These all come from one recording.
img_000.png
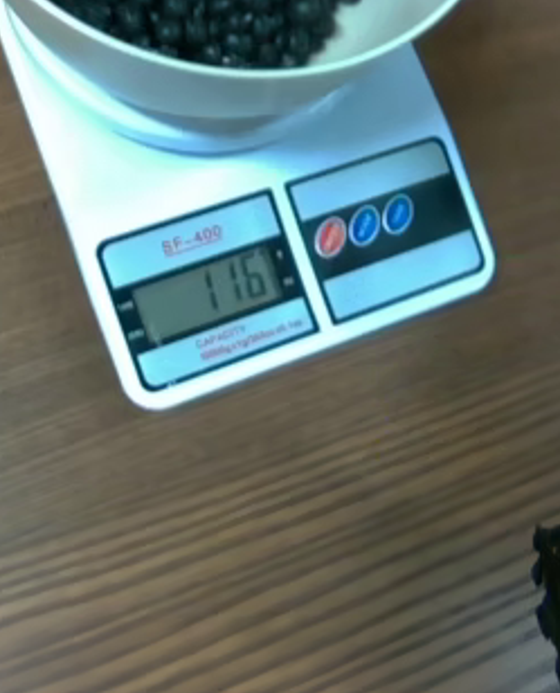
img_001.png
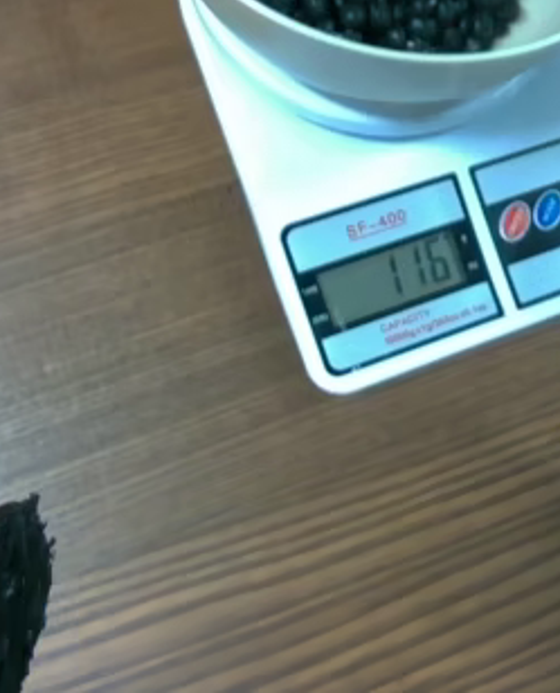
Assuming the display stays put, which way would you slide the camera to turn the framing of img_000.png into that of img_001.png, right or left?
Left.
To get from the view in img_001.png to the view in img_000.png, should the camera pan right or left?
Right.
